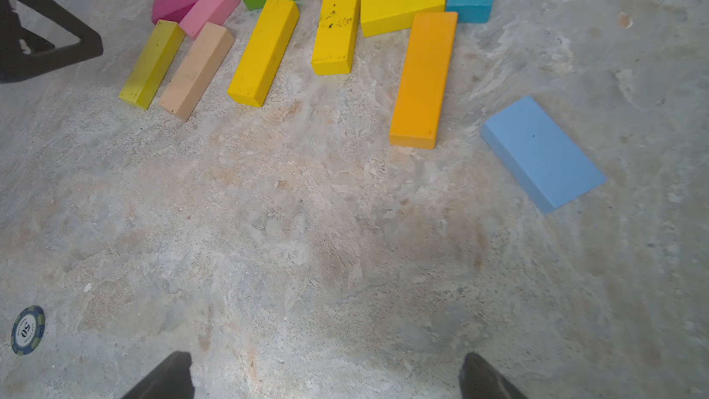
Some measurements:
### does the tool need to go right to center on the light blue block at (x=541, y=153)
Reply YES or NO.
YES

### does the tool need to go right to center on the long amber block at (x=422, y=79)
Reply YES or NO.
YES

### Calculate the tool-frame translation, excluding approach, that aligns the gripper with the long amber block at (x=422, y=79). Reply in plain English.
To center the long amber block at (x=422, y=79) on the tool axis, the gripper moves 0.067 m to the right and 0.070 m up.

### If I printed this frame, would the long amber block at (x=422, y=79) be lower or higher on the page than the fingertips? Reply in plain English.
The long amber block at (x=422, y=79) is higher in the frame.

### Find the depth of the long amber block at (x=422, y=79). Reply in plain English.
The long amber block at (x=422, y=79) sits about 0.194 m away.

